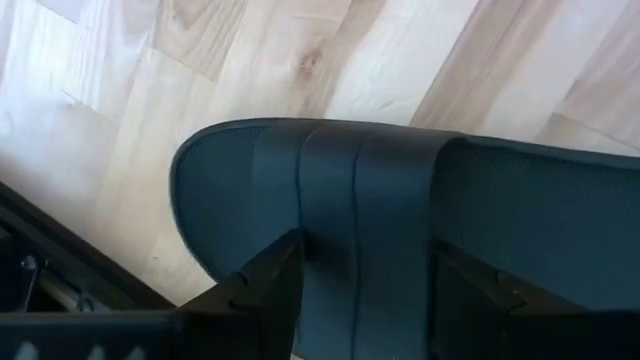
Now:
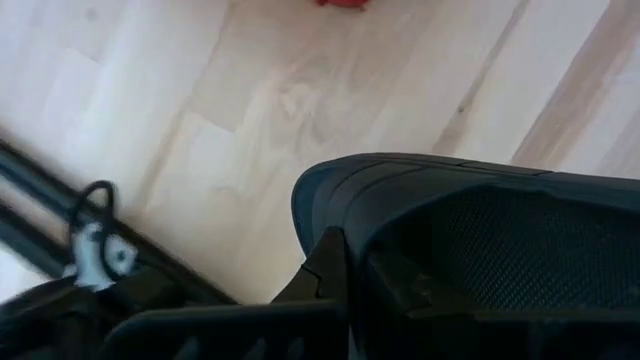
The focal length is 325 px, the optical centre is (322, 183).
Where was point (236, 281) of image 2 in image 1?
[104, 232]
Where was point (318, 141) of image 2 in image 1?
[183, 23]
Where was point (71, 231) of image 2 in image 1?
out of view
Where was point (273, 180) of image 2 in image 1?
[132, 89]
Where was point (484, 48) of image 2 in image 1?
out of view
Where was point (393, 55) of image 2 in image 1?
out of view
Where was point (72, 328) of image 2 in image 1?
on the gripper
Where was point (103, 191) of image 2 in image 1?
out of view
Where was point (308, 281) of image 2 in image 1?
on the gripper
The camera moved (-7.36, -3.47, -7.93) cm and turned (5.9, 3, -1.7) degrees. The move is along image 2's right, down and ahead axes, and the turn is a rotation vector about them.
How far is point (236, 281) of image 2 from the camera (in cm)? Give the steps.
Same point in image 1: (104, 232)
Lens distortion: small
With the camera's turn undone = (104, 232) rotated by (-5.9, -3, 1.7) degrees = (72, 262)
Parallax in x = 72 - 236 = -164 px
Pixels from centre = 72 - 322 = -250 px
Depth = (focal length · move right - pixels from centre · move ahead) / parallax = (325 · (-7.36) - (-250) · (-7.93)) / (-164) = (-2392 - 1982.5) / (-164) = -4374.5 / (-164) = 26.7 cm
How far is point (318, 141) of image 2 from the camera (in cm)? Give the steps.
Same point in image 1: (183, 23)
Lens distortion: small
With the camera's turn undone = (183, 23) rotated by (-5.9, -3, 1.7) degrees = (173, 55)
Parallax in x = 173 - 318 = -145 px
Pixels from centre = 173 - 322 = -149 px
Depth = (focal length · move right - pixels from centre · move ahead) / parallax = (325 · (-7.36) - (-149) · (-7.93)) / (-145) = (-2392 - 1181.57) / (-145) = -3573.57 / (-145) = 24.6 cm
